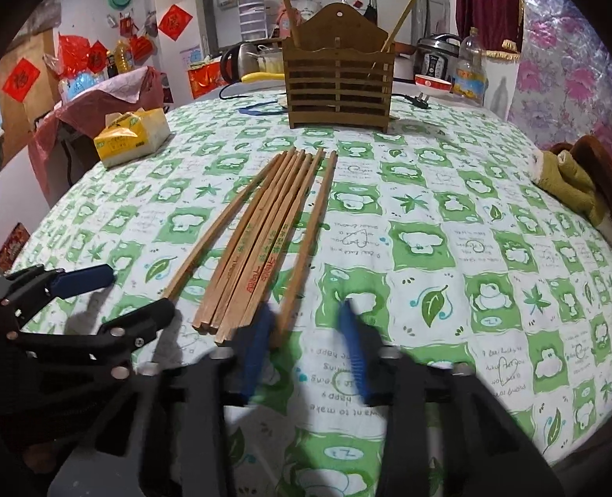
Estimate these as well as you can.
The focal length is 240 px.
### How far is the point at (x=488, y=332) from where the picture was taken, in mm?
I'd estimate 105mm.

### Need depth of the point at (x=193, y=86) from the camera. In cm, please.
154.8cm or so.

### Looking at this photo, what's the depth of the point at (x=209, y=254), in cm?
The depth is 16.0cm.

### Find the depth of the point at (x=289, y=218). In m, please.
Its depth is about 0.176m.

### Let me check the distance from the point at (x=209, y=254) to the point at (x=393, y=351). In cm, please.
Around 13.3cm.

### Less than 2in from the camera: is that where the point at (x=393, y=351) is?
nope

